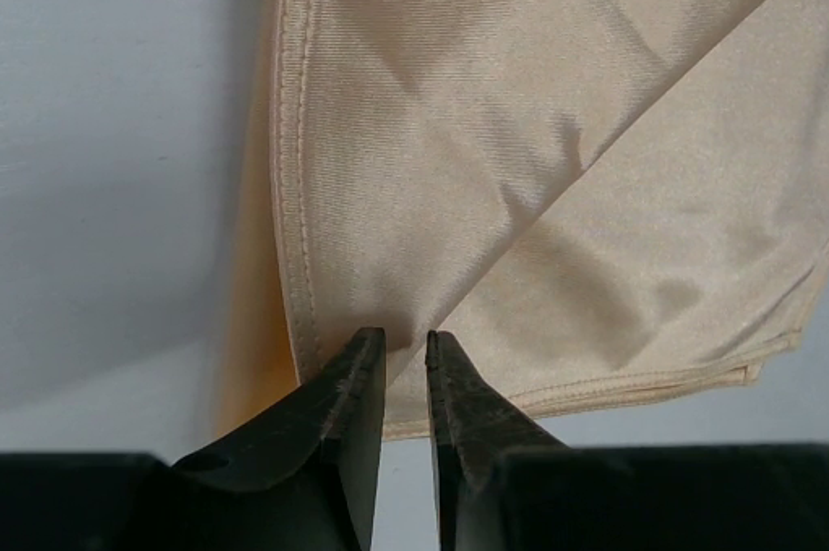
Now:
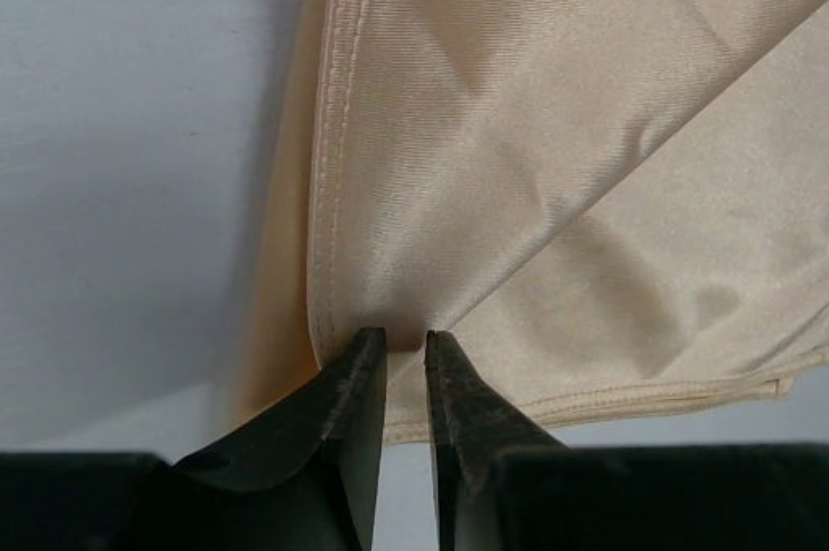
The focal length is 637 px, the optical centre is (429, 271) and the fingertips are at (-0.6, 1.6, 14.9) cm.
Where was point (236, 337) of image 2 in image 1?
[213, 337]
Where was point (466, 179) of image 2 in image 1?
[428, 187]
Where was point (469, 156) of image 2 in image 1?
[428, 165]
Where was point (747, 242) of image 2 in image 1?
[701, 237]
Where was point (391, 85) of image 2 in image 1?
[343, 102]
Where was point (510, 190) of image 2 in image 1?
[470, 197]
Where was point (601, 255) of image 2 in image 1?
[558, 255]
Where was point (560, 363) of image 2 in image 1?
[528, 359]
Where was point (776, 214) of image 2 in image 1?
[728, 210]
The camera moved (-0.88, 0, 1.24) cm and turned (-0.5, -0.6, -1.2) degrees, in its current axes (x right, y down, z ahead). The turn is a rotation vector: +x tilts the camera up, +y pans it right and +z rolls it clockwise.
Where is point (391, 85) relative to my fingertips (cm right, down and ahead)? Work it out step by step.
Match in image 1: (343, 102)
Lens distortion: small
Corrected for the turn = (343, 102) rotated by (0.5, 0.6, 1.2) degrees = (353, 95)
Shift in x = 353 - 391 = -38 px
Pixels from centre = 353 - 429 = -76 px
Depth = (focal length × move right - pixels from centre × move ahead) / shift = (637 × (-0.88) - (-76) × 1.24) / (-38) = (-560.56 - (-94.24)) / (-38) = -466.32 / (-38) = 12.3 cm
Right of the camera = (x - centre x) × depth / focal length = (391 - 429) × 12.3 / 637 = -0.7 cm
Down from the camera = (y - centre y) × depth / focal length = (85 - 271) × 12.3 / 637 = -3.6 cm
From the fingertips = (right, down, depth) - fingertips = (-0.7, -3.6, 12.3) - (-0.6, 1.6, 14.9) = (-0.1, -5.2, -2.6) cm
Would the fingertips close on that exact spot? no
